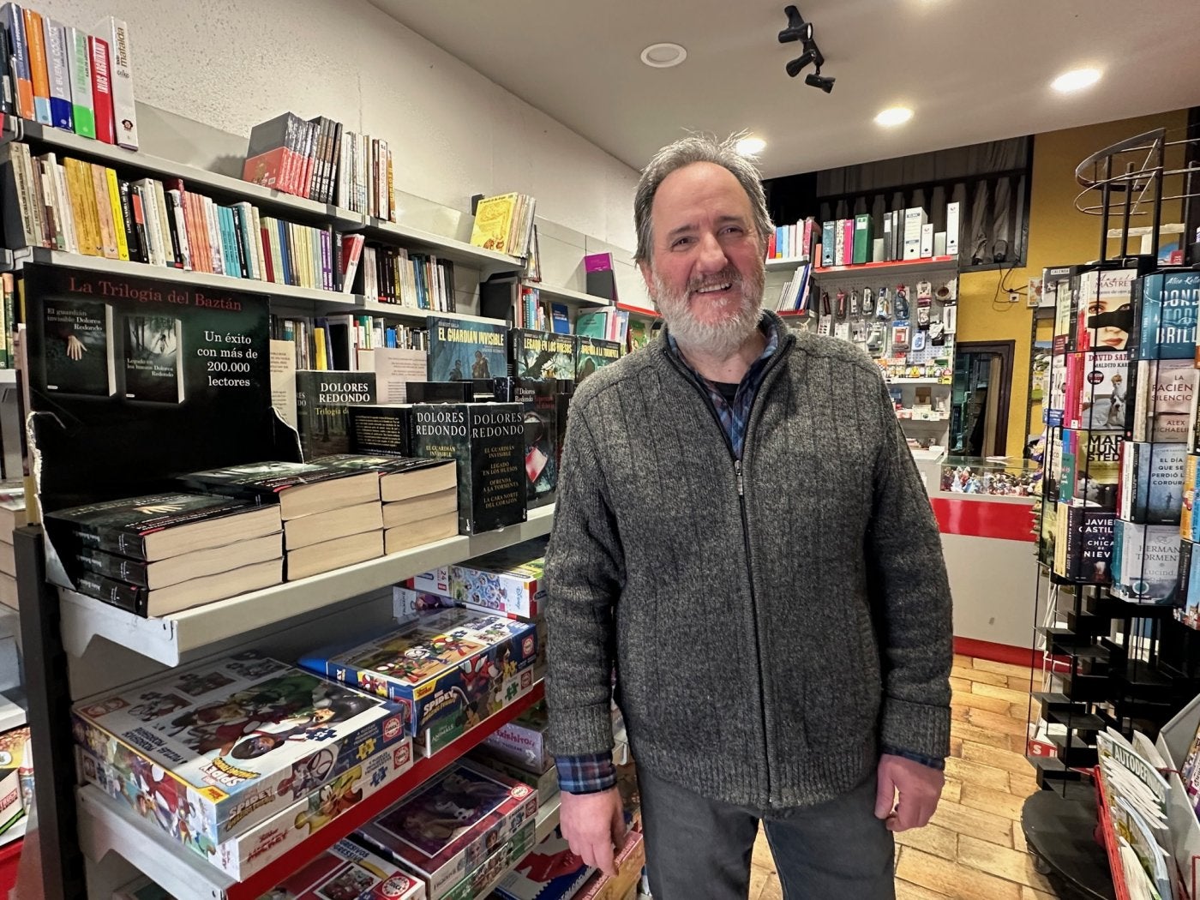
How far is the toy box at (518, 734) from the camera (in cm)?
146.8
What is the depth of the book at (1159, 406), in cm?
171.4
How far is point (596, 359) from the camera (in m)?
1.81
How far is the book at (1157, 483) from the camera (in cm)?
172.4
